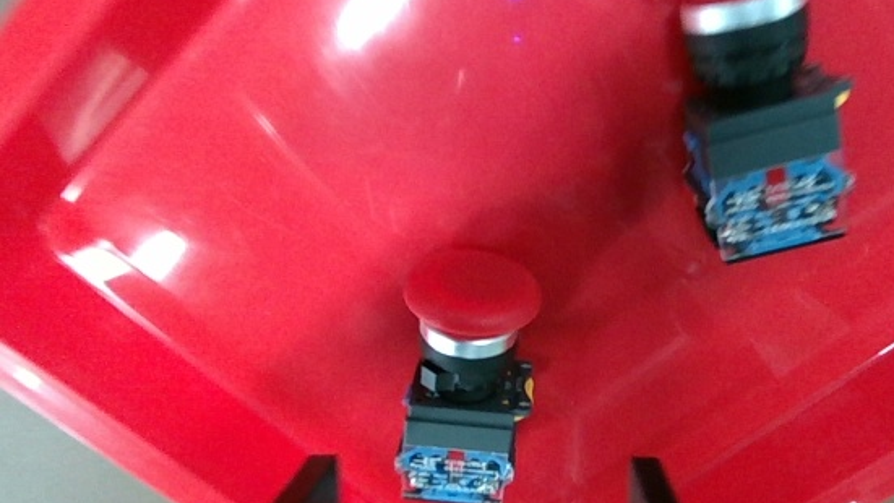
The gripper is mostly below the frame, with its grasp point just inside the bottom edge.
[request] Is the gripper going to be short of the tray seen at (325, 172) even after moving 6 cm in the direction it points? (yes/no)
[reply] no
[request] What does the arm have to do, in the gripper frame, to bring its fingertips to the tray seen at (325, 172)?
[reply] Go 4.7 cm left, 8.1 cm up and 2.5 cm forward.
